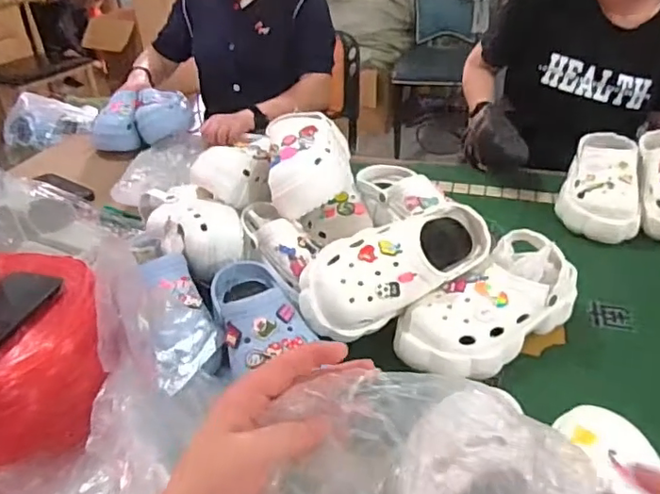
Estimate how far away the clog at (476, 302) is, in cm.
69.1
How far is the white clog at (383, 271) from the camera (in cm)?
70.9
